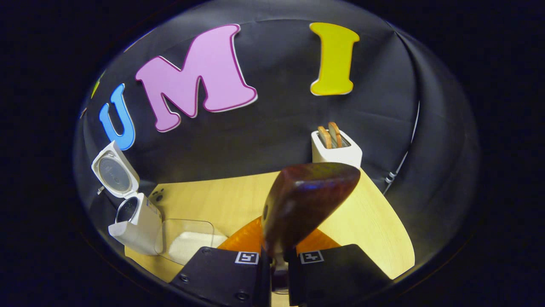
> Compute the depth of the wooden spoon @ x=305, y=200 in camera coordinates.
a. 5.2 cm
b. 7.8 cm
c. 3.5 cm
a
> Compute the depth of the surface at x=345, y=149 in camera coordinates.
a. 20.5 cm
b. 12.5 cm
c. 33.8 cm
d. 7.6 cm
c
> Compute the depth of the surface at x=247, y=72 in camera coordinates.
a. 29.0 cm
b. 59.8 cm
a
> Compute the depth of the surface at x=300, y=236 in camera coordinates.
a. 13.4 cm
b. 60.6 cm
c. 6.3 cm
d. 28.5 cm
c
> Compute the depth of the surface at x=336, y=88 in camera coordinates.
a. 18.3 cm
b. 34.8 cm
b
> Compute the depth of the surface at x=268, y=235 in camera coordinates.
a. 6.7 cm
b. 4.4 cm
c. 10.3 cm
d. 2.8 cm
a
